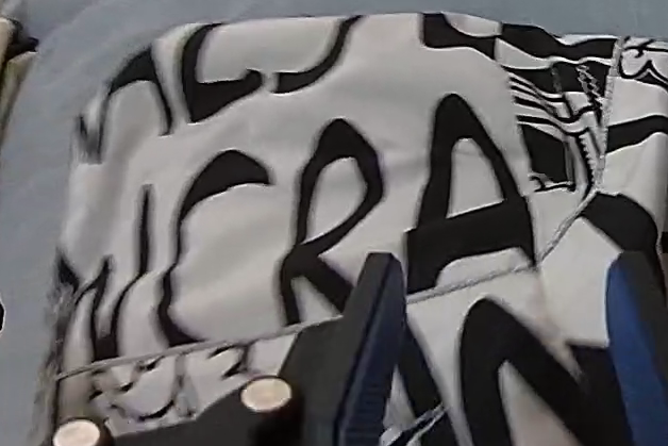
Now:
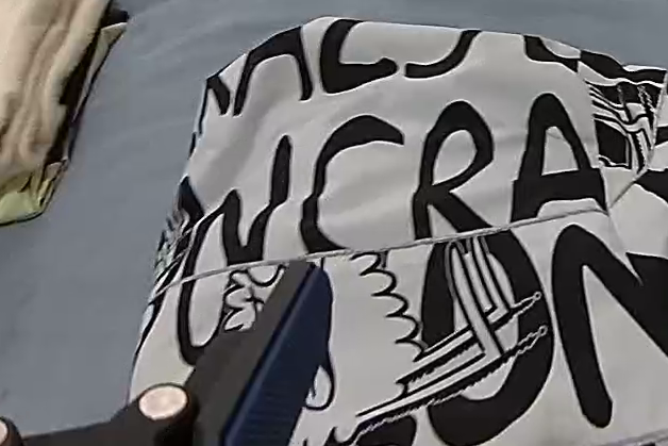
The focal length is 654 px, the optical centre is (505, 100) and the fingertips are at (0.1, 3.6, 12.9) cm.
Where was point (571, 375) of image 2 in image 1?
out of view
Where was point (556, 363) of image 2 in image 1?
out of view
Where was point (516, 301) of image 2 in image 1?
[415, 415]
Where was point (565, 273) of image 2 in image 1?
[477, 374]
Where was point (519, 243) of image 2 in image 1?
[415, 328]
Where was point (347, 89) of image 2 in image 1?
[209, 117]
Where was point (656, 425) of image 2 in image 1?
out of view
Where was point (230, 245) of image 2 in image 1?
[94, 335]
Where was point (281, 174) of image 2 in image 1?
[141, 238]
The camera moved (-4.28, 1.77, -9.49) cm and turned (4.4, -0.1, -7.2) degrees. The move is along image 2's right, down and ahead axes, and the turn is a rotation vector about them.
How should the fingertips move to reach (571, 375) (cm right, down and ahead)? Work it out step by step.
Same point in image 1: out of view, so can't triangulate
Depth by eye ≈ 23.2 cm
Right of the camera ≈ 2.5 cm
Down from the camera ≈ 10.4 cm
Offset = (right, down, depth) − fingertips = (2.5, 10.4, 23.2) − (0.1, 3.6, 12.9) = (2.4, 6.8, 10.3) cm
Between the fingers? no
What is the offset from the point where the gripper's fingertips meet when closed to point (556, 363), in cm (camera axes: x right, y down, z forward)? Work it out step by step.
Same point in image 1: out of view, so can't triangulate
Depth by eye ≈ 23.7 cm
Right of the camera ≈ 2.0 cm
Down from the camera ≈ 10.1 cm
Offset = (right, down, depth) − fingertips = (2.0, 10.1, 23.7) − (0.1, 3.6, 12.9) = (1.9, 6.5, 10.8) cm
Between the fingers? no
